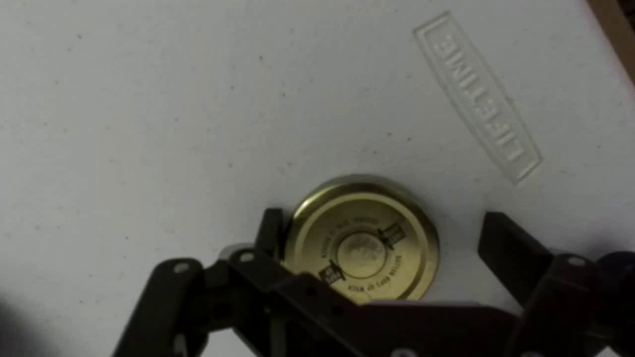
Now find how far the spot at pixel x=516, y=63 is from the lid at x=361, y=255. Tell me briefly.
Roughly 0.099 m in a straight line.
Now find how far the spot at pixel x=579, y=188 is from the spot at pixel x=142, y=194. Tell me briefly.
Roughly 0.186 m in a straight line.
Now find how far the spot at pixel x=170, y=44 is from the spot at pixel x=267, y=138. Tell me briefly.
Roughly 0.051 m in a straight line.
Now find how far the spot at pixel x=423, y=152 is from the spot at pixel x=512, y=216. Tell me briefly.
Roughly 0.050 m in a straight line.
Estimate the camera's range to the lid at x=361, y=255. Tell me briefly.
About 0.159 m from the camera.
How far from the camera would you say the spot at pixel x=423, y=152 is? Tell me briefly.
Roughly 0.151 m from the viewpoint.
